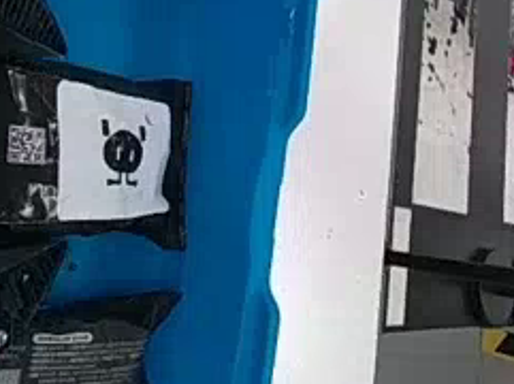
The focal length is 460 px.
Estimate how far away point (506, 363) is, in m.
1.820
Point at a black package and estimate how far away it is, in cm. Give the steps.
Location: (65, 137)
Opposite edges: (51, 232), (59, 61)
Span in the image = √((59 − 51)² + (232 − 61)²) = 171 px
True span ≈ 6.5 cm
Distance = focal length × true span / span in the image = 460 × 6.5 / 171 = 17.5 cm
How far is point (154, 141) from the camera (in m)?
0.221
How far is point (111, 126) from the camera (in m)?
0.197
